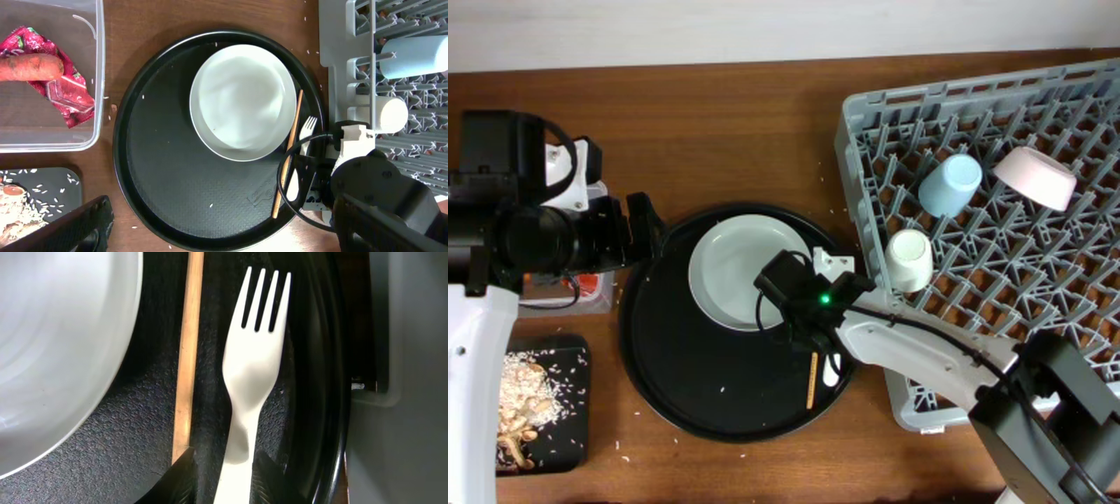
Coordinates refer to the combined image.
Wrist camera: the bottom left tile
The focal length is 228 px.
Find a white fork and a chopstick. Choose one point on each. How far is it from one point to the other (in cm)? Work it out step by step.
White fork: pixel (255, 357), depth ≈ 10.1 cm
Chopstick: pixel (187, 357), depth ≈ 10.2 cm
Difference in the image plane ≈ 3.1 cm
Depth difference = 10.2 - 10.1 = 0.1 cm
Total distance = √(difference in the image plane² + depth difference²) = √(3.1² + 0.1²) = 3.1 cm
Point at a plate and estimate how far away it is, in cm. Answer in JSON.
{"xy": [56, 343], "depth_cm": 10.0}
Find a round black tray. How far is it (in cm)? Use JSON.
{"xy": [140, 429], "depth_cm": 11.1}
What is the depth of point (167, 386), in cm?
10.8
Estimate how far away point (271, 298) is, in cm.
9.6
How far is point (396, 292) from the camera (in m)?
0.073
